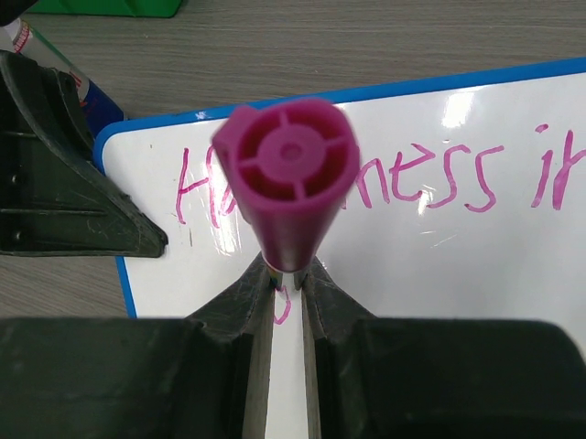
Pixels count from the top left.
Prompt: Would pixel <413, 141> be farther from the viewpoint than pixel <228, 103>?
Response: Nope

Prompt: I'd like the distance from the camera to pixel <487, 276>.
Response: Roughly 0.163 m

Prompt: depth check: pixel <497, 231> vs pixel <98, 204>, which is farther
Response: Pixel <98, 204>

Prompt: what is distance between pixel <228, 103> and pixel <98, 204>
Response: Roughly 0.212 m

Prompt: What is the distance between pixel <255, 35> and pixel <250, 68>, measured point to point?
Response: Roughly 0.046 m

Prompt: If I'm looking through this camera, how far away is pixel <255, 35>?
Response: Roughly 0.394 m

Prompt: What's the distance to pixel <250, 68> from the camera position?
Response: Roughly 0.379 m

